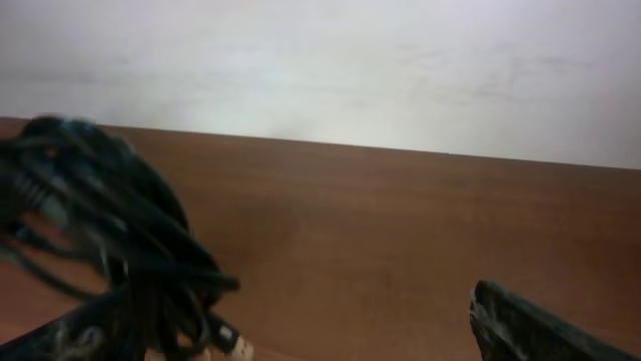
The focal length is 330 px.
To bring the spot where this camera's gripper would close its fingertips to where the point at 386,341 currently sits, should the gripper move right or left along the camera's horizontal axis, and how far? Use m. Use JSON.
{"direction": "right", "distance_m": 0.084}

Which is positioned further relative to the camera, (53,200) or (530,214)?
(530,214)

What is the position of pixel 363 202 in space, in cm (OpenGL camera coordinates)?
(7.6, -3.9, -54.8)

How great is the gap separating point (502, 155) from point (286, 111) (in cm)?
39.9

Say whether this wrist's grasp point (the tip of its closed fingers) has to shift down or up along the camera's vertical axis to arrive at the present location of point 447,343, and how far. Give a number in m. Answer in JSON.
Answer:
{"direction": "down", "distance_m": 0.164}

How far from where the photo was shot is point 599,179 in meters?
0.530

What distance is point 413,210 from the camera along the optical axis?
52.8cm

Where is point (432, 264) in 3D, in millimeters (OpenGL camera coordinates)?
(163, -121, -462)

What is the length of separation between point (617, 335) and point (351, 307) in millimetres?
312

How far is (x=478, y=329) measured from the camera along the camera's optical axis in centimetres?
9.2

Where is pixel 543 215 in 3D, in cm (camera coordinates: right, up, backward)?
(34.7, -5.5, -49.6)

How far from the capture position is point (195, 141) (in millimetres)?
701

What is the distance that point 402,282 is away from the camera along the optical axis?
44.9 cm

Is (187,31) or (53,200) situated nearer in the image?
(53,200)

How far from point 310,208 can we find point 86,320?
19.14 inches

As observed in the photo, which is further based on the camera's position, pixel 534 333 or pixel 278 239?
pixel 278 239

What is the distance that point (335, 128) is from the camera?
24.41 inches

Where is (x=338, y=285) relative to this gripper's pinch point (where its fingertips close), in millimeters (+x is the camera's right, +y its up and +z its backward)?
(28, -113, -359)

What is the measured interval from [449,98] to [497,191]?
0.566 feet

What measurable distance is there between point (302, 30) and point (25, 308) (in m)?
0.584

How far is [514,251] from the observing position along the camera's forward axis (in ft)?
1.516

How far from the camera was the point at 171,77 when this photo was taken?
0.622 metres

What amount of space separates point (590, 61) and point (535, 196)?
0.676ft

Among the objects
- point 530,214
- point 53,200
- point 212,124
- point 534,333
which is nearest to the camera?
point 534,333

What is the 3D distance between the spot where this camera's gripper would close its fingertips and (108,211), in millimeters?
95

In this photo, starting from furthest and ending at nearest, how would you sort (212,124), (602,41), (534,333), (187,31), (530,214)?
(212,124) > (187,31) > (530,214) > (602,41) > (534,333)

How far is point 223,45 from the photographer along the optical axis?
542 millimetres
